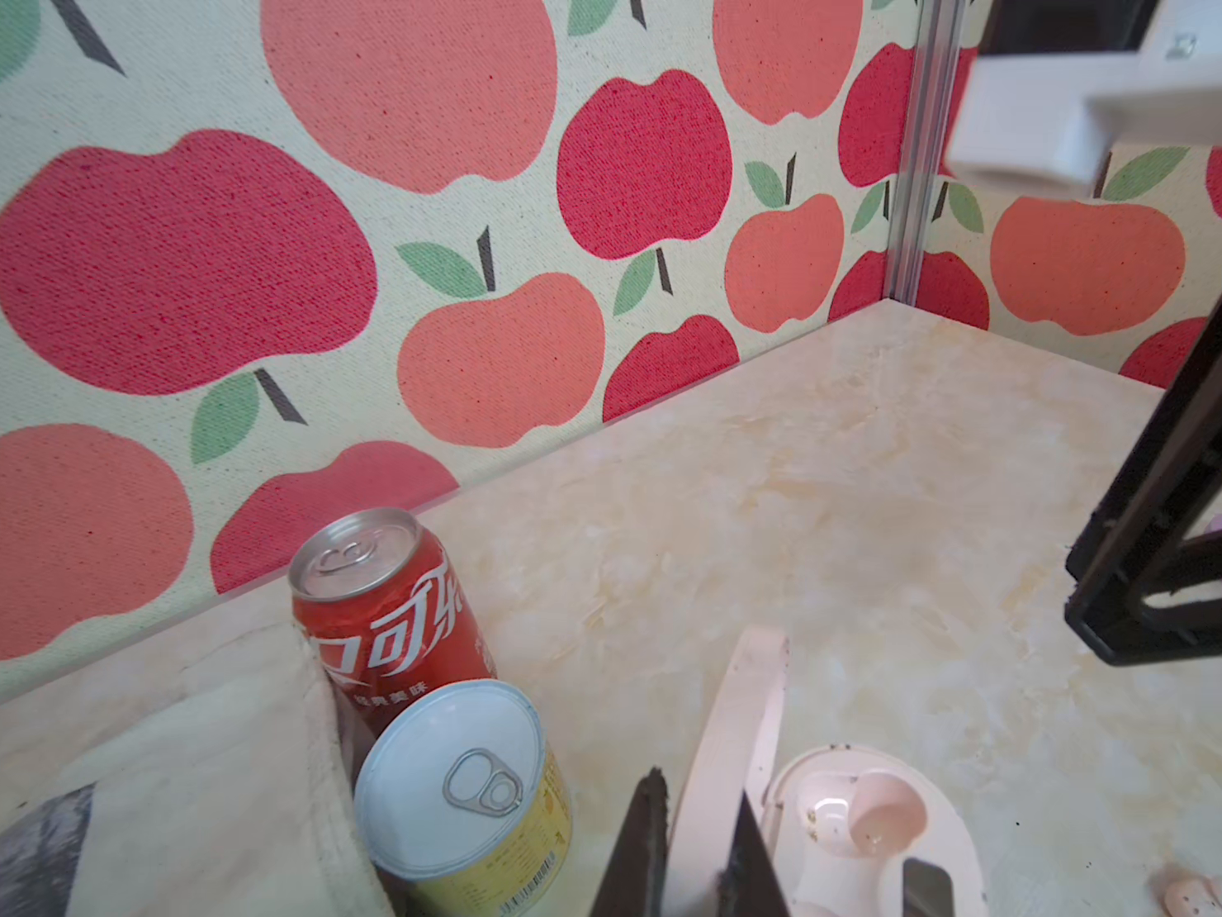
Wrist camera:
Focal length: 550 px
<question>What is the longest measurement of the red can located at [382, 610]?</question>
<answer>roughly 8.5 centimetres</answer>
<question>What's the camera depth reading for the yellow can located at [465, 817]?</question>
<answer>roughly 21.1 centimetres</answer>
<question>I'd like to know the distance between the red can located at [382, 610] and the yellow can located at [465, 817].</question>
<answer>roughly 8.4 centimetres</answer>
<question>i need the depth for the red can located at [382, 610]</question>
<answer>roughly 23.1 centimetres</answer>
